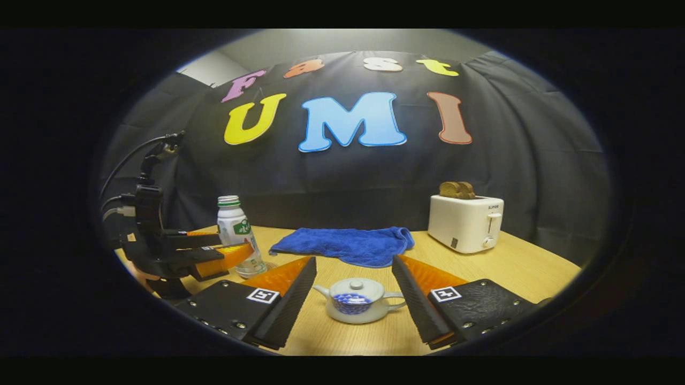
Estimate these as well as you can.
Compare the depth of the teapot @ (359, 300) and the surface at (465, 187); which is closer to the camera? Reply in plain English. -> When the teapot @ (359, 300) and the surface at (465, 187) are compared by distance to the camera, the closer is the teapot @ (359, 300).
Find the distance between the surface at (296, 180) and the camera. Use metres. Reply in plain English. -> The camera is separated from the surface at (296, 180) by 0.514 metres.
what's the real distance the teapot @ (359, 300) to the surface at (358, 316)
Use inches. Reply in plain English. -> A straight line from the teapot @ (359, 300) to the surface at (358, 316) would be 1.3 inches long.
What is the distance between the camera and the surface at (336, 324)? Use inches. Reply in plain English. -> The distance from the camera to the surface at (336, 324) is 5.9 inches.
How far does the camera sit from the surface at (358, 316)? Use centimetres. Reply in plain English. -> Relative to the camera, the surface at (358, 316) sits at a depth of 14.1 centimetres.
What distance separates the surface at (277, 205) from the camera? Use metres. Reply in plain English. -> The range from the camera to the surface at (277, 205) is 0.551 metres.
